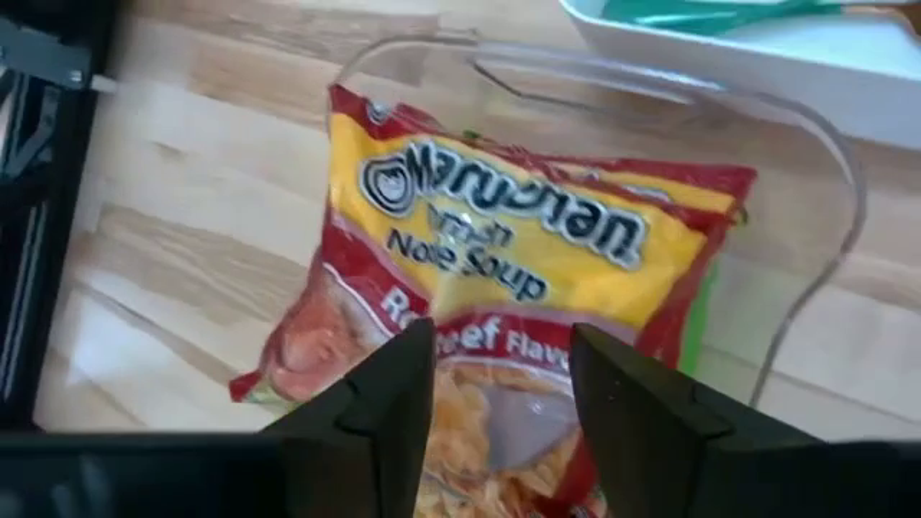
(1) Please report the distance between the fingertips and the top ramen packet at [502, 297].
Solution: Distance is 2.0 centimetres.
